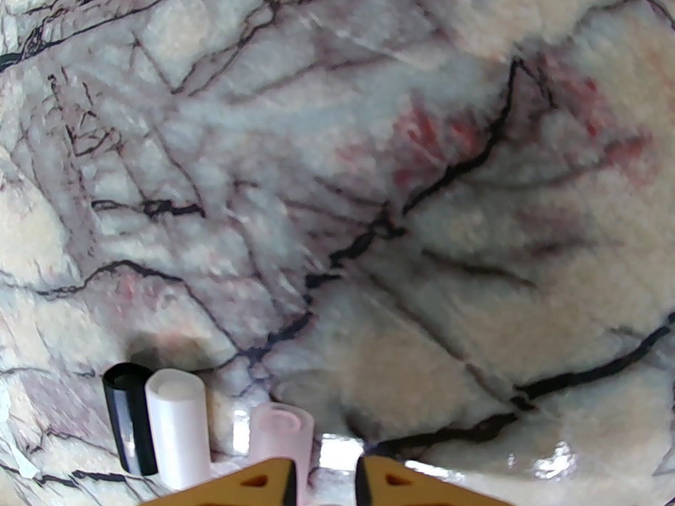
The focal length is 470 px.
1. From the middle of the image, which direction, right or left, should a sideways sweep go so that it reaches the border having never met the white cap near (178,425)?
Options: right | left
right
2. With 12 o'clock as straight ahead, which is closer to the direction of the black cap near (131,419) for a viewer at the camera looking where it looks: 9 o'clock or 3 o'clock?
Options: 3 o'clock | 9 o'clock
9 o'clock
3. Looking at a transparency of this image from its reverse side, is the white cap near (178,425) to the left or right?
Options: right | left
right
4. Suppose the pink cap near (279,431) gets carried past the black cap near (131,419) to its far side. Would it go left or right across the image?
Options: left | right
left
